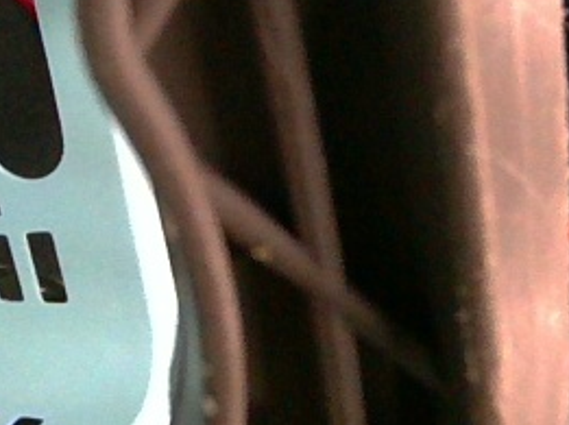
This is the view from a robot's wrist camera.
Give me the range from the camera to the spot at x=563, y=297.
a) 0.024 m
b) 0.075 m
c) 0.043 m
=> b
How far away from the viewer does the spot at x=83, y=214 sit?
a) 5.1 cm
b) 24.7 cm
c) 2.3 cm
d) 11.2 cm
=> b
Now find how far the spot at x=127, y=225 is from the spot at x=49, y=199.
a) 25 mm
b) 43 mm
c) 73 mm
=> a
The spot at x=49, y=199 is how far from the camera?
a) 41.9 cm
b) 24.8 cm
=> b
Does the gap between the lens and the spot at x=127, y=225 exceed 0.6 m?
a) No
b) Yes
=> a
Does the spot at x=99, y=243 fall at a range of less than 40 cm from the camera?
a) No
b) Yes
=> b
